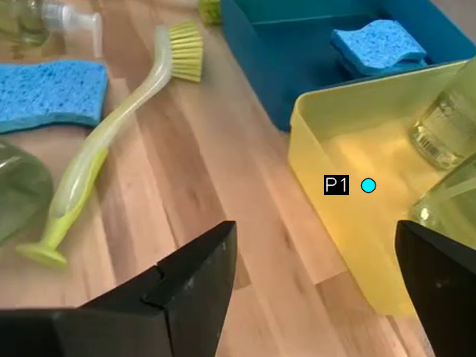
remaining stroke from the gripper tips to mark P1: 0.21 m
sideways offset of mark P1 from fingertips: 0.07 m right
